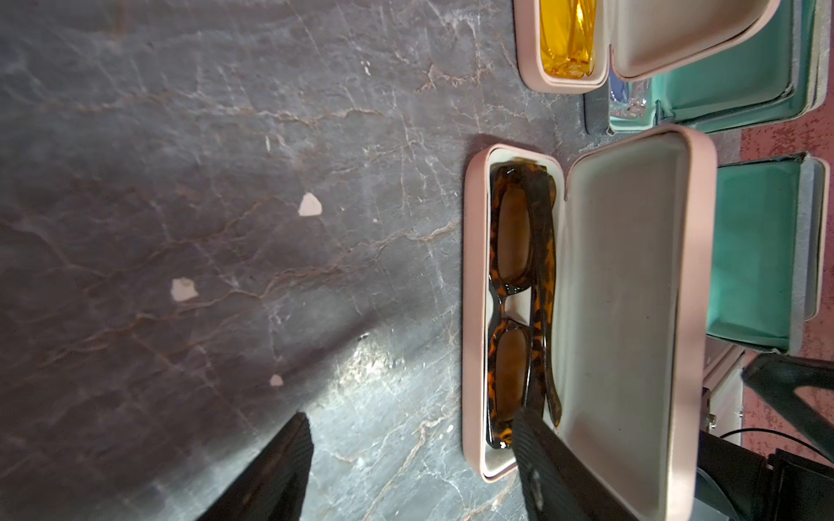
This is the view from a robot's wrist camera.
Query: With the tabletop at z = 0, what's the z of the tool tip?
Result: 1.6 inches.
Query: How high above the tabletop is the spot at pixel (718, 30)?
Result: 2.7 inches.
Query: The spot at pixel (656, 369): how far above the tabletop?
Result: 2.8 inches.
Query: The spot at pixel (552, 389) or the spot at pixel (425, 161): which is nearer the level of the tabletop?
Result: The spot at pixel (425, 161).
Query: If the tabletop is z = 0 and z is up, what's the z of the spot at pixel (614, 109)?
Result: 0.6 inches.
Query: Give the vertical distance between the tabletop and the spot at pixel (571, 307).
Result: 1.1 inches.
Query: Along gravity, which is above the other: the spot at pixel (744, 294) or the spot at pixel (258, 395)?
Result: The spot at pixel (744, 294).
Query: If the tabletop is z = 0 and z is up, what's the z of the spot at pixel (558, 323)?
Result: 1.1 inches.
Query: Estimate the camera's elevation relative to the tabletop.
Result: 4.7 inches.
